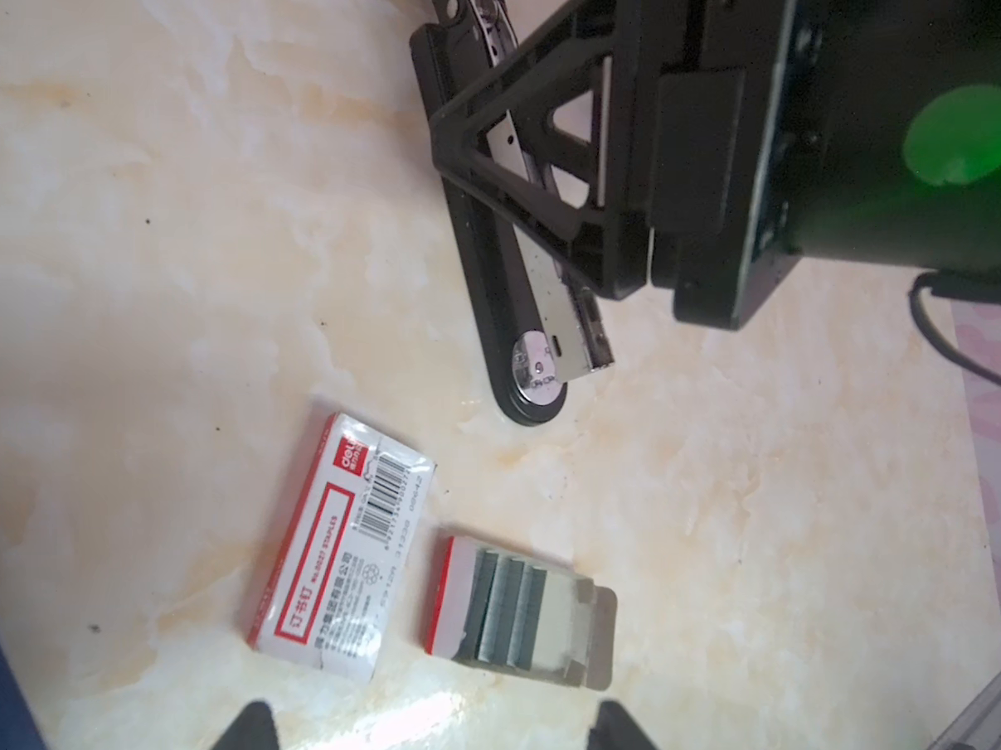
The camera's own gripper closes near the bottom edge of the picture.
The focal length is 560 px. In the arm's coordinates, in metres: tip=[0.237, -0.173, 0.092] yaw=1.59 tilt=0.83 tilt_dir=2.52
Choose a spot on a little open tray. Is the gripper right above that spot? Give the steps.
Little open tray: at (588, 635)
Spot straight below the gripper: (277, 650)
Gap right in the picture: about 0.130 m
Gap up in the picture: about -0.011 m (measured in the arm's xy plane; from this camera angle, the point appears above the landing spot)
Picture right, in the arm's axes = (cos(yaw), sin(yaw)) = (cos(1.59), sin(1.59)) = (-0.019, 1.000)
Picture up, in the arm's axes = (-sin(yaw), cos(yaw)) = (-1.000, -0.019)
Move = gap right * picture right + gap up * picture up = 0.130 * (-0.019, 1.000) + (-0.011) * (-1.000, -0.019) = (0.009, 0.130) m
Target = tip + move = (0.237, -0.173) + (0.009, 0.130) = (0.246, -0.043) m
Length of the move = sqrt(0.009^2 + 0.130^2) = 0.130 m
Lined up (within 0.02 m)? 0.130 >= 0.02, so no
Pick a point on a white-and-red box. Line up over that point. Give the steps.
White-and-red box: at (332, 547)
Spot straight below the gripper: (277, 650)
Gap right in the picture: about 0.015 m
Gap up in the picture: about 0.026 m
Picture right, in the arm's axes = (cos(yaw), sin(yaw)) = (cos(1.59), sin(1.59)) = (-0.019, 1.000)
Picture up, in the arm's axes = (-sin(yaw), cos(yaw)) = (-1.000, -0.019)
Move = gap right * picture right + gap up * picture up = 0.015 * (-0.019, 1.000) + 0.026 * (-1.000, -0.019) = (-0.026, 0.015) m
Target = tip + move = (0.237, -0.173) + (-0.026, 0.015) = (0.211, -0.158) m
Length of the move = sqrt((-0.026)^2 + 0.015^2) = 0.030 m
Lined up before moving (within 0.02 m)? 0.030 >= 0.02, so no
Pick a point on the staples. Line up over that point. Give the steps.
Staples: at (508, 606)
Spot straight below the gripper: (277, 650)
Gap right in the picture: about 0.085 m
Gap up in the picture: about 0.003 m
Picture right, in the arm's axes = (cos(yaw), sin(yaw)) = (cos(1.59), sin(1.59)) = (-0.019, 1.000)
Picture up, in the arm's axes = (-sin(yaw), cos(yaw)) = (-1.000, -0.019)
Move = gap right * picture right + gap up * picture up = 0.085 * (-0.019, 1.000) + 0.003 * (-1.000, -0.019) = (-0.005, 0.085) m
Target = tip + move = (0.237, -0.173) + (-0.005, 0.085) = (0.232, -0.088) m
Length of the move = sqrt((-0.005)^2 + 0.085^2) = 0.085 m
Lined up before moving (within 0.02 m)? 0.085 >= 0.02, so no
